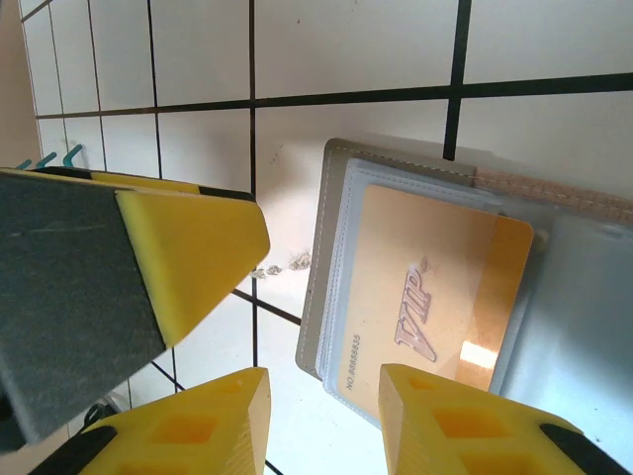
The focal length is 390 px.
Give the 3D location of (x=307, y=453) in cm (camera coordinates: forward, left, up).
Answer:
(20.0, 0.5, -10.9)

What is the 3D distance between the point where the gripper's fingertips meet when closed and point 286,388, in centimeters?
11.9

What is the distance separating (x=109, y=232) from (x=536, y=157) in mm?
108

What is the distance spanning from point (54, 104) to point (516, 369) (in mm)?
462

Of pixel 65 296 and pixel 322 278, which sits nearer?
pixel 65 296

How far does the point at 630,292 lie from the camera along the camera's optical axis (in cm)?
9.1

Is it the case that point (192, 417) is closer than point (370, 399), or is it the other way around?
point (192, 417)

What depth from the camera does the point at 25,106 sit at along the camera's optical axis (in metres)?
0.48

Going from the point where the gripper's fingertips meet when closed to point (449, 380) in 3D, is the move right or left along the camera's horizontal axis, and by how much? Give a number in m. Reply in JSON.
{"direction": "right", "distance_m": 0.025}

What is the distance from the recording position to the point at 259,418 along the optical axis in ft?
0.27

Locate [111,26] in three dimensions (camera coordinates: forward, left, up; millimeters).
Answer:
(275, 146, 153)

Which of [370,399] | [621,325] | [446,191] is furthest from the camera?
[370,399]

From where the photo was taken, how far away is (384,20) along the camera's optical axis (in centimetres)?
13.0

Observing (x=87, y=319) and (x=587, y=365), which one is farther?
(x=587, y=365)

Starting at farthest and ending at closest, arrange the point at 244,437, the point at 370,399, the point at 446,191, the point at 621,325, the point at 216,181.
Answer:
1. the point at 216,181
2. the point at 370,399
3. the point at 446,191
4. the point at 621,325
5. the point at 244,437

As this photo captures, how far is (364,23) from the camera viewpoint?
0.14m

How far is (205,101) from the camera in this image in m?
0.21

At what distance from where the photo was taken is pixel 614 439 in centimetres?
9.8

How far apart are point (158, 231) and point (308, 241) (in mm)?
95

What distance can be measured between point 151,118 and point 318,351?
187 mm

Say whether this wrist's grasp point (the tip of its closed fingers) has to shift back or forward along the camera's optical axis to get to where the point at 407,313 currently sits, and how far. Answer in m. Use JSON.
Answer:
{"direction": "forward", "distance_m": 0.037}

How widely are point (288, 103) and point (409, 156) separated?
0.06 m

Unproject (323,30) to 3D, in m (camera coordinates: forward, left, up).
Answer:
(0.148, -0.003, 0.081)

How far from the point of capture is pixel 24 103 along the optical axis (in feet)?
1.57

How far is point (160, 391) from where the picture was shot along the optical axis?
0.32 meters

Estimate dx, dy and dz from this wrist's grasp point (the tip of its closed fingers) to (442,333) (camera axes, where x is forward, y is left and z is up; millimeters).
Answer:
(29, -38, 6)

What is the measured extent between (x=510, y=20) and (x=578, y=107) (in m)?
0.03
